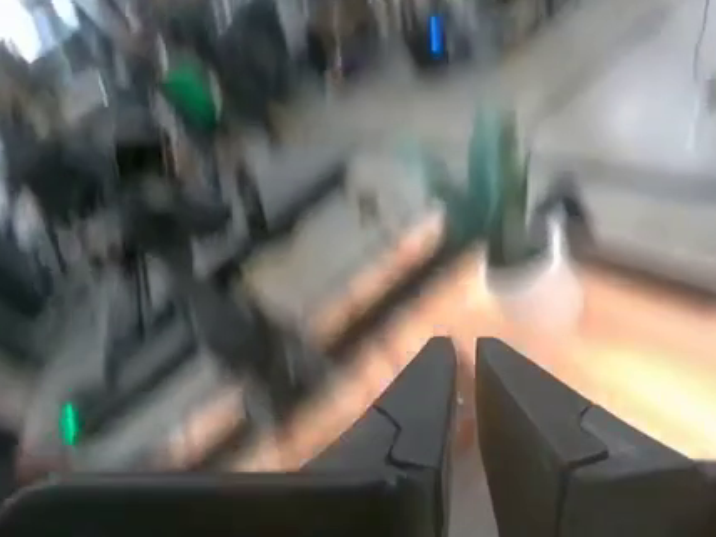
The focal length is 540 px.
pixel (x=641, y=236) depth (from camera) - 1.9 metres
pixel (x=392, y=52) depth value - 4.7 metres
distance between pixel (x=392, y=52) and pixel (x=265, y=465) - 4.6 metres
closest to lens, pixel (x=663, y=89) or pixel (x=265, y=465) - pixel (x=265, y=465)
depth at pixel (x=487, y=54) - 4.7 metres
